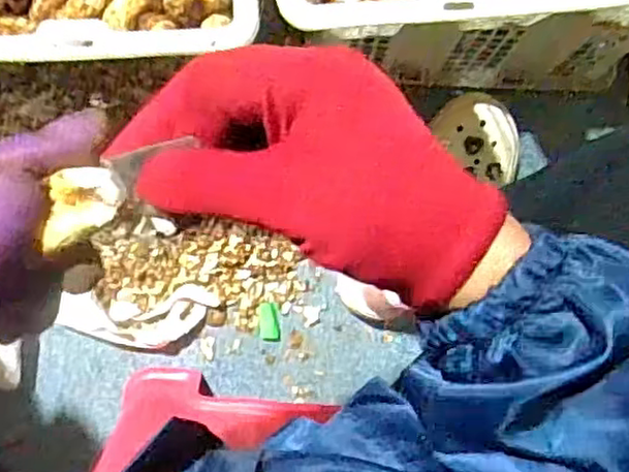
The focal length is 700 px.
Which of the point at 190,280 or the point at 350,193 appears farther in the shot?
the point at 190,280

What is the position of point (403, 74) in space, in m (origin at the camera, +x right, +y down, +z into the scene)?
(0.097, -0.174, 0.763)

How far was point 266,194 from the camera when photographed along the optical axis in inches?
9.52

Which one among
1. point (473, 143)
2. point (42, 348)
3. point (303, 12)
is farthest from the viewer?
point (42, 348)

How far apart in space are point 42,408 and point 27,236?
607mm

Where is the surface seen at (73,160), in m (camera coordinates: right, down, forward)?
(-0.085, -0.026, 0.260)

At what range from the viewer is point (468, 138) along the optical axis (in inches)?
27.97

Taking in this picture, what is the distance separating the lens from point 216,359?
2.586 ft

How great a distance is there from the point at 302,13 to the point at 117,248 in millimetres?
372

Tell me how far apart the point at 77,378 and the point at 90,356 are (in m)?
0.027

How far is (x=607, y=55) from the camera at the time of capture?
71.0 centimetres

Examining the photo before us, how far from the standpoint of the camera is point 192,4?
0.532 meters

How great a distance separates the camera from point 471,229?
0.756 ft

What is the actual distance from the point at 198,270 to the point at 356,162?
0.535 m

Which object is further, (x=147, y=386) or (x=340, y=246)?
(x=147, y=386)

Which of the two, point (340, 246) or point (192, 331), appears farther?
point (192, 331)

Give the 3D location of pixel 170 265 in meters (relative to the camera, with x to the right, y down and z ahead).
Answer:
(-0.149, 0.032, 0.750)

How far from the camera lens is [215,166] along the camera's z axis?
0.248 meters

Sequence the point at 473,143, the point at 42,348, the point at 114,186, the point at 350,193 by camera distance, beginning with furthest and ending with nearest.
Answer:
the point at 42,348 → the point at 473,143 → the point at 114,186 → the point at 350,193

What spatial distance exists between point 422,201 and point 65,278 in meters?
0.136

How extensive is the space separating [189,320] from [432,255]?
569 mm

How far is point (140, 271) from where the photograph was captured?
75.3 centimetres

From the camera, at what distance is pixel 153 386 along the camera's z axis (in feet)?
2.479
